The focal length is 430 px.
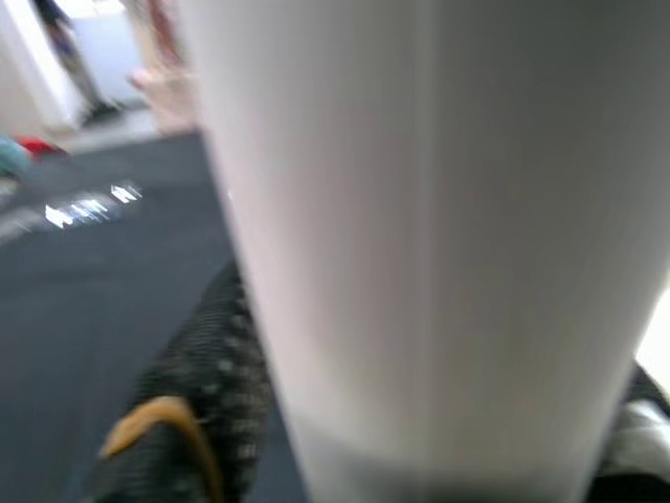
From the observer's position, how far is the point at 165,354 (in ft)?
0.213

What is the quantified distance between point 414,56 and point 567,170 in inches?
0.80

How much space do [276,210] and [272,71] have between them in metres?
0.017

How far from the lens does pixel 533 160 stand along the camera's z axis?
45mm

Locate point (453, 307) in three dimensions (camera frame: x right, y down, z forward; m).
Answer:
(0.015, 0.008, 0.054)

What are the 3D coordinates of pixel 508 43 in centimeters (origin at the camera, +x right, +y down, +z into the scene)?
(1.6, -1.9, 4.0)

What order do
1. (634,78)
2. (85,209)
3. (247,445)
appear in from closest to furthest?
(634,78), (247,445), (85,209)

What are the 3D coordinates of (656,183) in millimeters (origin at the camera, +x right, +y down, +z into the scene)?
(35, -7, 46)

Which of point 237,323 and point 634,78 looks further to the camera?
point 237,323

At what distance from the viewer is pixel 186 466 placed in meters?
0.061

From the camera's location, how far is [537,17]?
3.9 centimetres

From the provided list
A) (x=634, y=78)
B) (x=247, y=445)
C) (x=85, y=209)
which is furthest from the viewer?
(x=85, y=209)

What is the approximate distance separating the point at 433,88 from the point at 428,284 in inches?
0.91

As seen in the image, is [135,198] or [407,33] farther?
[135,198]

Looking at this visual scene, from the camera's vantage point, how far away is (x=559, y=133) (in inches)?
1.70

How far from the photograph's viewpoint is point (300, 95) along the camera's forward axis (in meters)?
0.046

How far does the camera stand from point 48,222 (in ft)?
1.421

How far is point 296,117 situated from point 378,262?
0.020 meters

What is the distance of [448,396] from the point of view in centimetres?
6.0

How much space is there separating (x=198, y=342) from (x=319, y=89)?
0.137ft

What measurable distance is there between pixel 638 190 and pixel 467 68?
0.024 metres

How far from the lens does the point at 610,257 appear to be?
0.162 feet

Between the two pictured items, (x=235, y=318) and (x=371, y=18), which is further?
(x=235, y=318)
